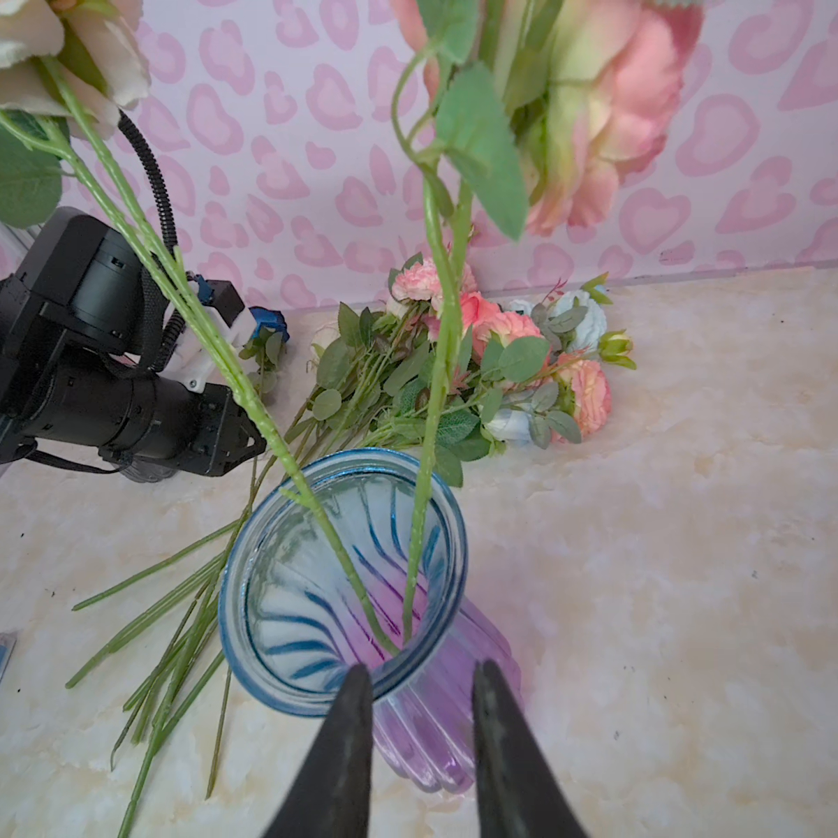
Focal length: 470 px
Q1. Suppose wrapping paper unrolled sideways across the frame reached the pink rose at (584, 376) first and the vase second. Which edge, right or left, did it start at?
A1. right

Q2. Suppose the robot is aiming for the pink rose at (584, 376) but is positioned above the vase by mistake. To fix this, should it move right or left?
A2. right

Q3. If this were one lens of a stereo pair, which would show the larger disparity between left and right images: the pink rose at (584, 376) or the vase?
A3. the vase

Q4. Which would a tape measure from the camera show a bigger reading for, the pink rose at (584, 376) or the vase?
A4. the pink rose

